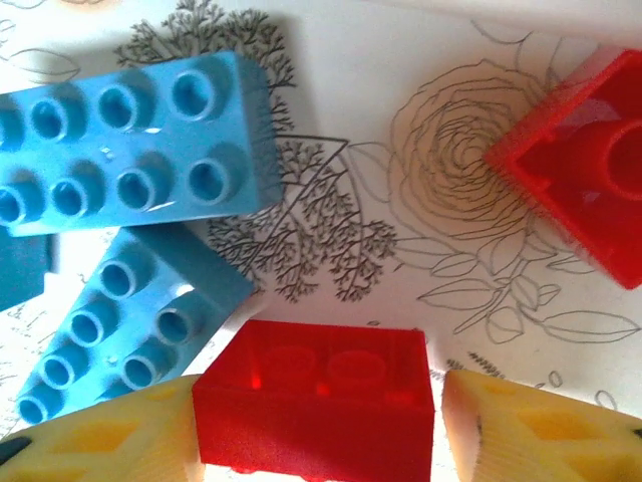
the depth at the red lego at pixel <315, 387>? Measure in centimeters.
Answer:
7.9
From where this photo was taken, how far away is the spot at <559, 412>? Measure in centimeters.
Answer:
7.1
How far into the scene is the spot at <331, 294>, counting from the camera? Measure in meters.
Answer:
0.102
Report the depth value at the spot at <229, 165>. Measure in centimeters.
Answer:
7.7
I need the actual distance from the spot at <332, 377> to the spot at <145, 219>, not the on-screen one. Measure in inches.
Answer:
2.0
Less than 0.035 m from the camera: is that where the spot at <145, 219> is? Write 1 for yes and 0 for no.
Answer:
0
